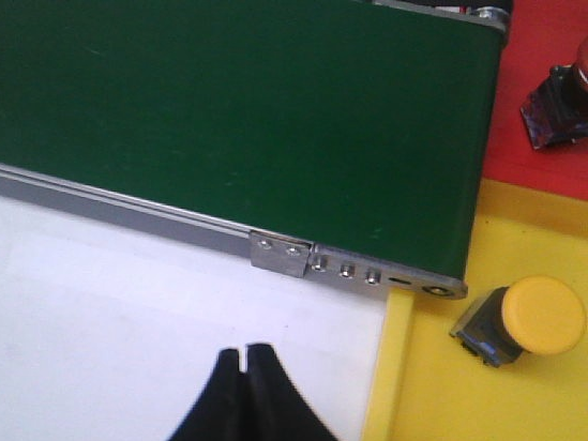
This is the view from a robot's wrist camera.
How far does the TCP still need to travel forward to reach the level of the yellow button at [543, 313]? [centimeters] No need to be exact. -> about 13 cm
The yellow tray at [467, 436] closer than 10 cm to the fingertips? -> nope
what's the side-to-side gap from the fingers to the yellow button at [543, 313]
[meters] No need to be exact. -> right: 0.14 m
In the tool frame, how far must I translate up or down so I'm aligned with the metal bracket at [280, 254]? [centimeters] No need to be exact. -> down: 4 cm
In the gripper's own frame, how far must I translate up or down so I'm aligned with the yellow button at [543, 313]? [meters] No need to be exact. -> down: 0.05 m
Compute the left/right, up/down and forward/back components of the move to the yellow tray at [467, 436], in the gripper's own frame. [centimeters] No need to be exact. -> right: 13 cm, down: 14 cm and forward: 15 cm
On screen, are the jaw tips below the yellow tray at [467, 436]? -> nope
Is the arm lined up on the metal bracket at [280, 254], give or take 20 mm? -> nope
